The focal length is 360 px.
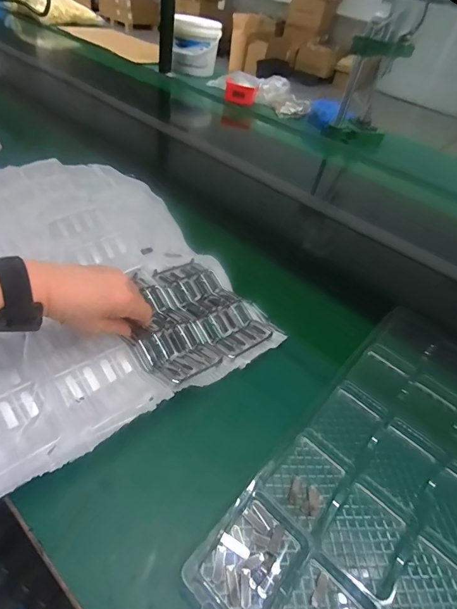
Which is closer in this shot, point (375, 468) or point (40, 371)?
point (40, 371)

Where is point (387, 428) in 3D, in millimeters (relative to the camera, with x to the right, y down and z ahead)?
(198, 154, 453)

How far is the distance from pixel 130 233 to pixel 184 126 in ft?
5.034

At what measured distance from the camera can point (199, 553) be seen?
1.025 ft

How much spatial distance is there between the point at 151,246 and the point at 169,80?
152.2cm

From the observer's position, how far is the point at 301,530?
35.6cm

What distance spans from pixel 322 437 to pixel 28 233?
50.3 cm

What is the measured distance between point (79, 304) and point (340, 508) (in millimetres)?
335

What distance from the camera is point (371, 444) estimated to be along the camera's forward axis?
438 mm

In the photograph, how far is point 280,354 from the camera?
1.618 feet

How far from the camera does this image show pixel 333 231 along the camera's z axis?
1525 millimetres

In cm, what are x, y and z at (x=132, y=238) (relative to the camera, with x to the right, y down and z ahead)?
(-15.0, -10.4, 55.2)

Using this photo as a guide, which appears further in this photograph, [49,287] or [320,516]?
[320,516]

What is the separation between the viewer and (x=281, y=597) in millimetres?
315

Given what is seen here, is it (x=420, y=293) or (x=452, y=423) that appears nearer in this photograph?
(x=452, y=423)

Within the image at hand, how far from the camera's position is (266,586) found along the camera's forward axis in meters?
0.319

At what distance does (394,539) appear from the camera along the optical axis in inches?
14.44

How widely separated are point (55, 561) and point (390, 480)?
0.349 metres

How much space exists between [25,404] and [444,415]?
1.655 feet

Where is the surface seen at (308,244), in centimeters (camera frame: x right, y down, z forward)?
(35.4, -27.0, 159.6)

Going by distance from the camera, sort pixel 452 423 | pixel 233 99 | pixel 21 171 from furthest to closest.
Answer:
pixel 233 99
pixel 21 171
pixel 452 423

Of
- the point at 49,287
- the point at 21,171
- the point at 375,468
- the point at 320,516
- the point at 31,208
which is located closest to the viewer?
the point at 49,287

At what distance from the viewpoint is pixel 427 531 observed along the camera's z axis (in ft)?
1.228
